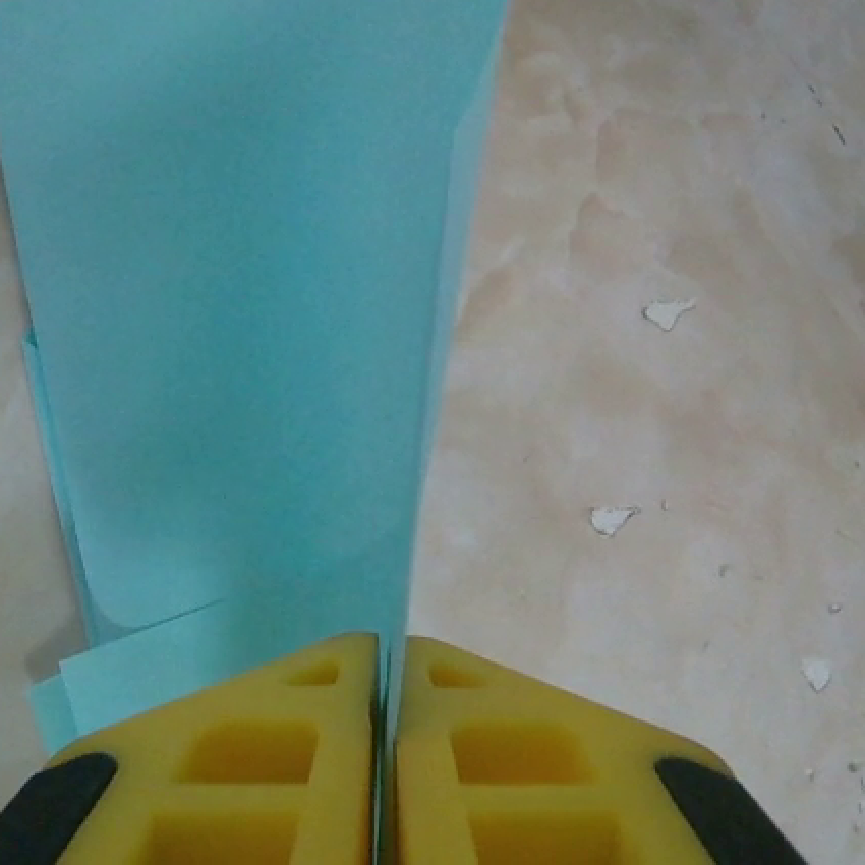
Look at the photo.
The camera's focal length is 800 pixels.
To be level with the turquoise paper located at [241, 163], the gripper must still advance 0.07m.
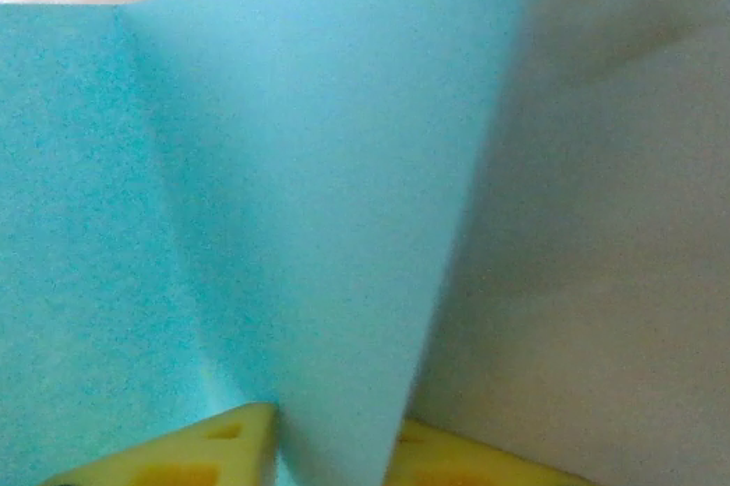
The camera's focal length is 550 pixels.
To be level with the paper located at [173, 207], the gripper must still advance 0.02m.
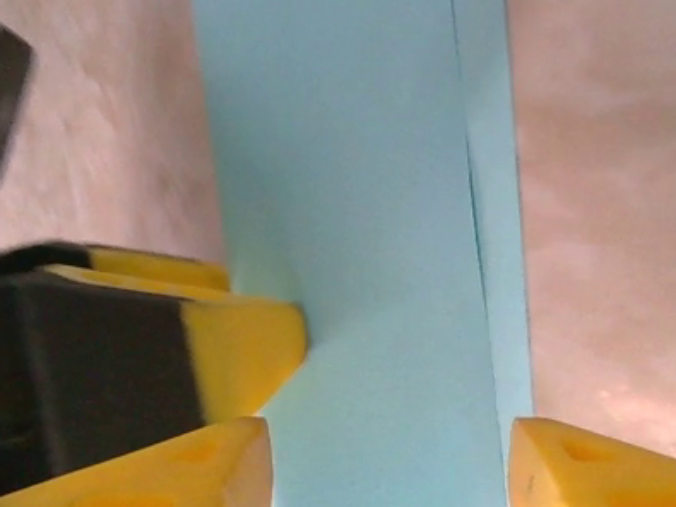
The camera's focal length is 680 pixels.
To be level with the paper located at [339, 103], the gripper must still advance 0.09m.
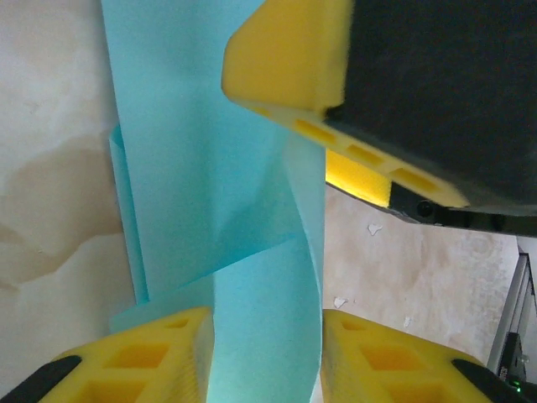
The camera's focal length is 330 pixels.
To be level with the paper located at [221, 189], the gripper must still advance 0.02m.
